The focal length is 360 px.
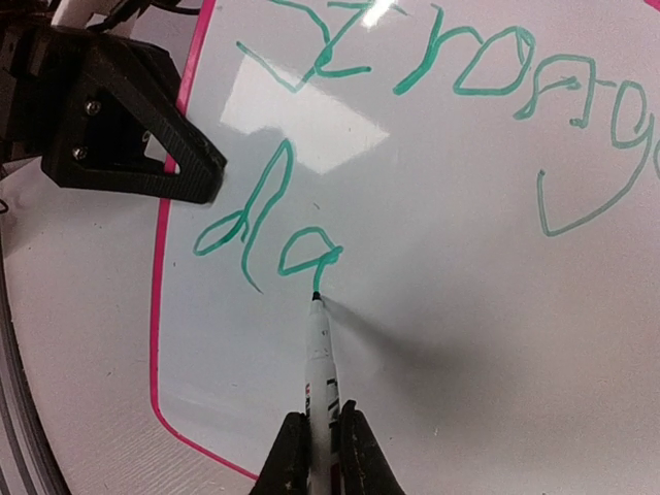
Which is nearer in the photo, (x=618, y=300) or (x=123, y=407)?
(x=618, y=300)

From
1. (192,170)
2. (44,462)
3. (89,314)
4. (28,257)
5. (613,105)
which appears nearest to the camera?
(613,105)

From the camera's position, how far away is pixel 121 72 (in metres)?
0.11

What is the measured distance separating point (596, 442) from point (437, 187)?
5.47 inches

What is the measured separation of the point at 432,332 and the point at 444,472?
0.253ft

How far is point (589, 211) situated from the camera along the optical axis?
0.10 m

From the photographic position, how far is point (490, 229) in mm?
107

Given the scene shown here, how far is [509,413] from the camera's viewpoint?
0.12 m

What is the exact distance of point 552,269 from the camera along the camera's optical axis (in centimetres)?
10.4

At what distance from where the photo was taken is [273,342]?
143 millimetres

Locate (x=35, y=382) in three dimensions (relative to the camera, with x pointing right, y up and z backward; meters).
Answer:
(-0.247, -0.115, -0.222)

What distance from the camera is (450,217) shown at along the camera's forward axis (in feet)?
0.36

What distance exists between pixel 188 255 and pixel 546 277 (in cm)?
13.9

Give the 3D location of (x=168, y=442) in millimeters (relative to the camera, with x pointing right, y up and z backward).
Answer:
(-110, -140, -213)

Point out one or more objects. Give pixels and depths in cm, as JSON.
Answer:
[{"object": "white marker", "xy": [322, 351], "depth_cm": 10.8}]

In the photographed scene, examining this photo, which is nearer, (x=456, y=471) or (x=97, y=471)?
(x=456, y=471)

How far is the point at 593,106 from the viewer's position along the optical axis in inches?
3.41

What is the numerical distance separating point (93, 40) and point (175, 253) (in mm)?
97
